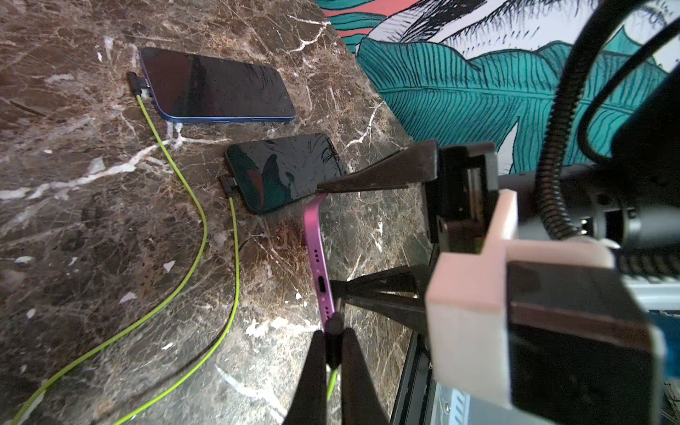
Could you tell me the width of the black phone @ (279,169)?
71 mm

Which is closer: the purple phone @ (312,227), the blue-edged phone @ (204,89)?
the purple phone

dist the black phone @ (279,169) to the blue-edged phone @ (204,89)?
102 mm

